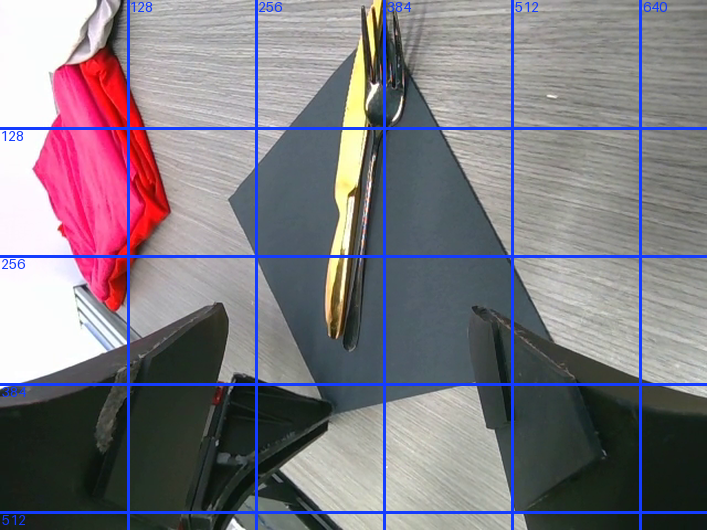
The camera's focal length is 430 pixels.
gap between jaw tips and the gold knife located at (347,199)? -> It measures 13.4 centimetres.
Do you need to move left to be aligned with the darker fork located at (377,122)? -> No.
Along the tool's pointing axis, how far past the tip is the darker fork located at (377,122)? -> I'd say 13.3 centimetres.
